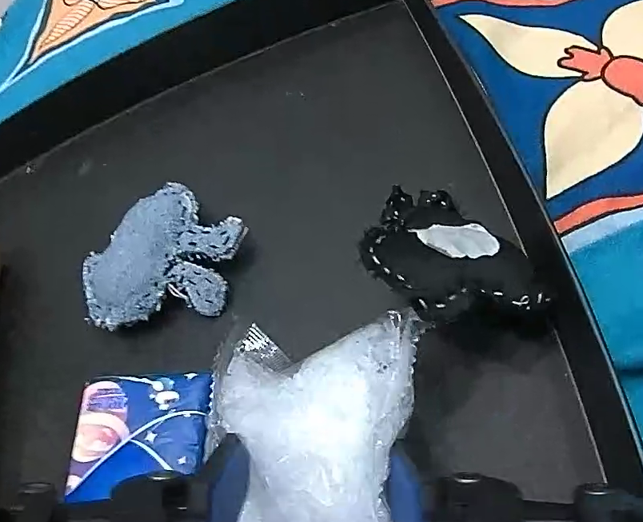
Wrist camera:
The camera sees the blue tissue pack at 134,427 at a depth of 17.1 centimeters.
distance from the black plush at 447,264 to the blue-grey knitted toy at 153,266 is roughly 11.0 centimeters
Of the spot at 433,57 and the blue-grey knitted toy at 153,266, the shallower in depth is the blue-grey knitted toy at 153,266.
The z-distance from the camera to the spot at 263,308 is 20.6 centimeters.
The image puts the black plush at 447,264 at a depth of 16.0 centimeters.
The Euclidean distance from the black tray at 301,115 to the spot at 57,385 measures 15.2 centimeters.
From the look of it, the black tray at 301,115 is 25.4 centimeters from the camera.
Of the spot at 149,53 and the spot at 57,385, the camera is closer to the spot at 57,385.
